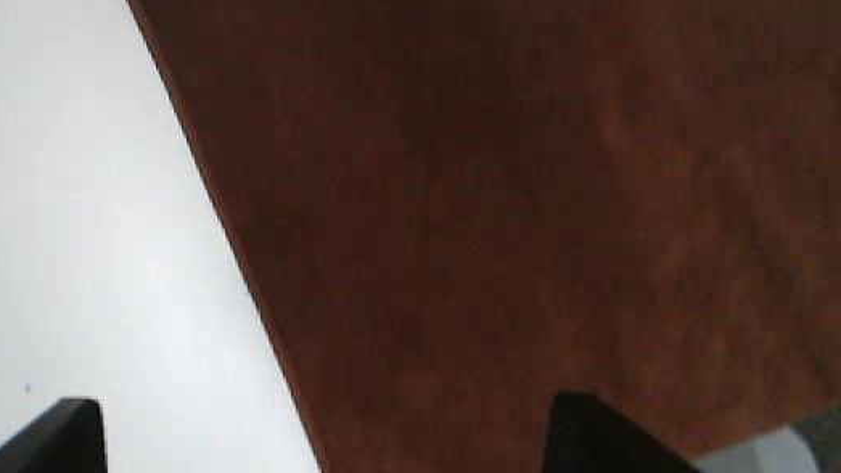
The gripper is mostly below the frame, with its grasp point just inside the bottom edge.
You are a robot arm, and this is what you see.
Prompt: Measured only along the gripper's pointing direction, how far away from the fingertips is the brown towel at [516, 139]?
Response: 17.8 centimetres

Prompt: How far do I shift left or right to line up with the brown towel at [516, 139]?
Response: right: 7.2 centimetres

